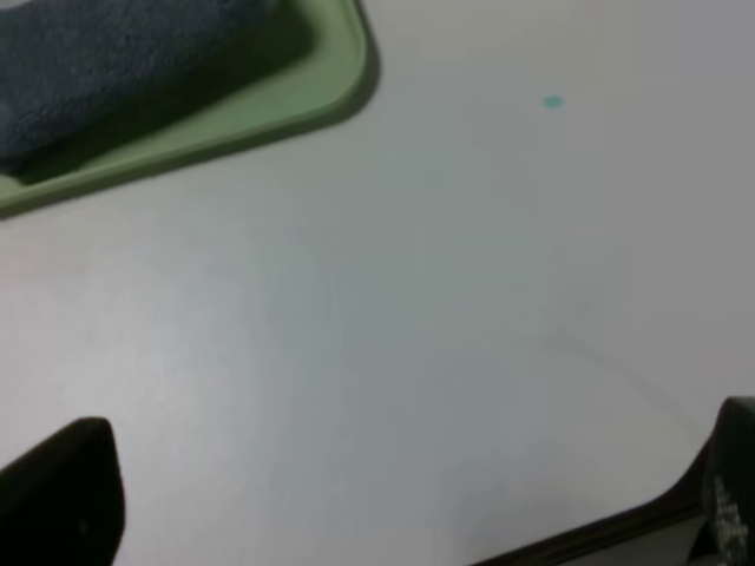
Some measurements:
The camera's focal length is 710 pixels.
In this camera frame, the fingers aim at the tray at (317, 94) once they move up.
Straight-line range from the fingertips to the towel at (106, 53): 269 mm.
